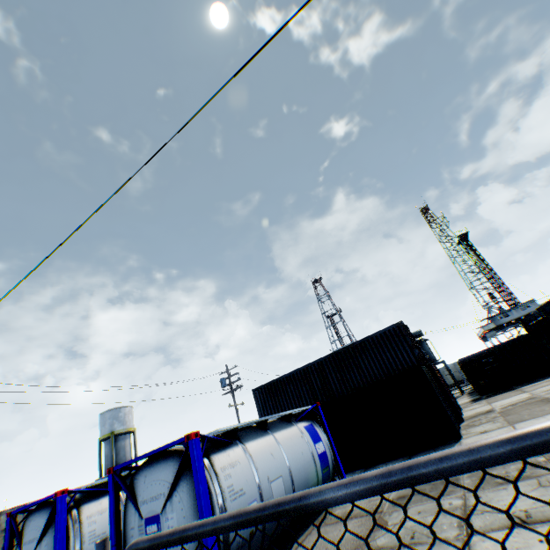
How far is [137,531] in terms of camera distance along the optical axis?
5.91 metres

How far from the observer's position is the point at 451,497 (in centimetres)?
630

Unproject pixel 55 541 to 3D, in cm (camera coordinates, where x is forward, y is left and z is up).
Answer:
(715, 559, -686)

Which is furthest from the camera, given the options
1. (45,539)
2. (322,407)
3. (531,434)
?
(322,407)

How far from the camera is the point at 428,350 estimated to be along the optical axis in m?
31.4

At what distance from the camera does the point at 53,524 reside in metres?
7.62

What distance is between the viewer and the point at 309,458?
8.93 meters

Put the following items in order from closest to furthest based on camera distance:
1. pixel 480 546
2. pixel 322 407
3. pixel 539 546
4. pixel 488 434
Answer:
pixel 539 546 < pixel 480 546 < pixel 488 434 < pixel 322 407

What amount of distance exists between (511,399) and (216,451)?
17.3 metres

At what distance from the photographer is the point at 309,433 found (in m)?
9.86

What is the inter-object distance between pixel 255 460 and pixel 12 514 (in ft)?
26.3

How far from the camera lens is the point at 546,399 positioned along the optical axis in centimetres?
1248

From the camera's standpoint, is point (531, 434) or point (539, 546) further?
point (539, 546)

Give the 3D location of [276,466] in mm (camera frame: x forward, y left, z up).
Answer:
(7532, -54, -5229)

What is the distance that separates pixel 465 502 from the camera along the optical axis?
580 centimetres

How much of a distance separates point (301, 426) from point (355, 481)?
33.2 feet

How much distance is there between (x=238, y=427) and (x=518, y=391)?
19.2m

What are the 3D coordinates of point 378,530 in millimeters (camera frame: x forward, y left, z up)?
(6046, -2271, -5607)

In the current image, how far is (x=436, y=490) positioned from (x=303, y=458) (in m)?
3.63

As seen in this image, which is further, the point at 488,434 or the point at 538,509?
the point at 488,434

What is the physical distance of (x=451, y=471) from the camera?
834 millimetres

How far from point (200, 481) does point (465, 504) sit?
546 centimetres
